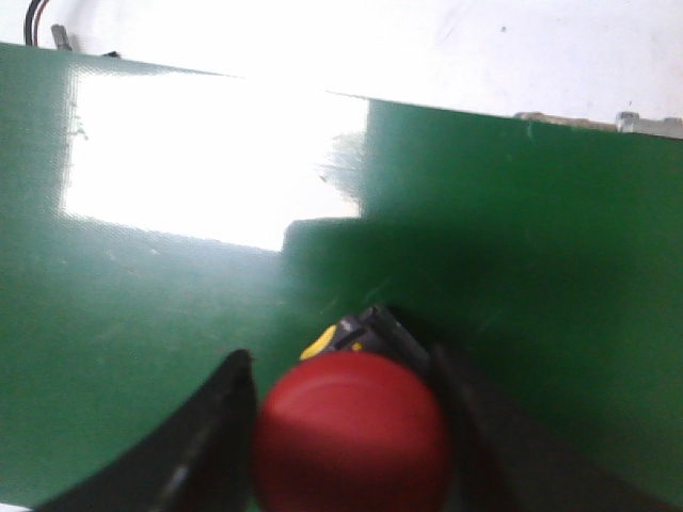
From where the camera stands, is pixel (445, 364) or pixel (440, 278) closer? Tell me briefly.

Closer: pixel (445, 364)

How much larger is the depth of pixel (416, 129) than that of pixel (295, 422), in cm? Tell me briefly.

8.2 cm more distance.

What's the spatial distance between pixel (440, 278) and pixel (445, 364), in cm? Tell me briefly.

Roughly 7.4 cm.

Which lies at a shorter distance from the camera: pixel (331, 425) or pixel (104, 133)? Tell me briefly.

Pixel (331, 425), I think.

What distance is pixel (30, 37) from the camera at, in cm? Tell me briefly.

Close to 23.0 cm.

How far apart, point to point, are pixel (331, 425) and pixel (295, 422), in cm? Tell me briefly.

Best guess: 0.6 cm.

Please determine how far apart pixel (30, 37) and pixel (416, 129) are. Answer in cm. Tell me briefly.

Around 17.7 cm, point to point.

